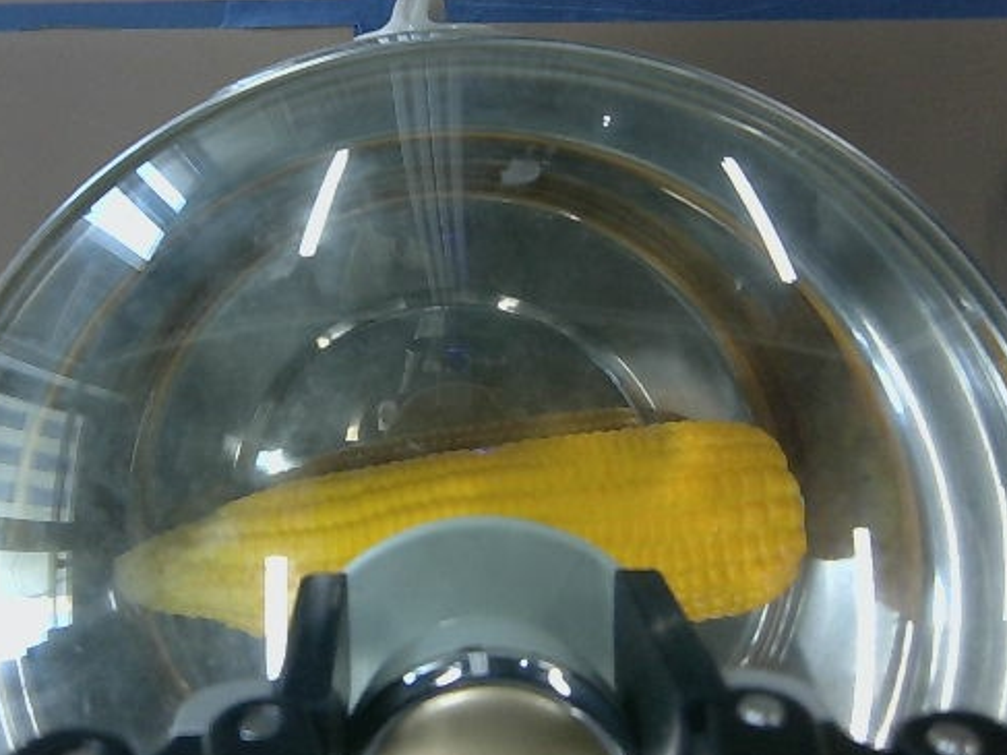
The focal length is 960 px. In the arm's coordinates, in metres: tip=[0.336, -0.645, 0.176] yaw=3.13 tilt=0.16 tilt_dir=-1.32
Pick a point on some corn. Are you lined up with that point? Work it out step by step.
Corn: pixel (695, 501)
Where the gripper would land: (480, 625)
Offset right in the image ≈ 0.055 m
Offset up in the image ≈ 0.007 m
Image right, in the arm's axes = (cos(yaw), sin(yaw)) = (cos(3.13), sin(3.13)) = (-1.000, 0.012)
Image up, in the arm's axes = (-sin(yaw), cos(yaw)) = (-0.012, -1.000)
Move = offset right × image right + offset up × image up = 0.055 × (-1.000, 0.012) + 0.007 × (-0.012, -1.000) = (-0.055, -0.006) m
New position = tip + move = (0.336, -0.645) + (-0.055, -0.006) = (0.281, -0.651) m
Distance to move = √((-0.055)² + (-0.006)²) = 0.055 m
Lined up (within 0.02 m)? 0.055 ≥ 0.02, so no
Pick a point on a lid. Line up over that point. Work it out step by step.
Lid: pixel (460, 240)
Where the gripper would land: (480, 625)
Offset right in the image ≈ -0.001 m
Offset up in the image ≈ 0.075 m
Image right, in the arm's axes = (cos(yaw), sin(yaw)) = (cos(3.13), sin(3.13)) = (-1.000, 0.012)
Image up, in the arm's axes = (-sin(yaw), cos(yaw)) = (-0.012, -1.000)
Move = offset right × image right + offset up × image up = -0.001 × (-1.000, 0.012) + 0.075 × (-0.012, -1.000) = (0.000, -0.075) m
New position = tip + move = (0.336, -0.645) + (0.000, -0.075) = (0.336, -0.720) m
Distance to move = √(0.000² + (-0.075)²) = 0.075 m
Lined up before the move (within 0.02 m)? 0.075 ≥ 0.02, so no
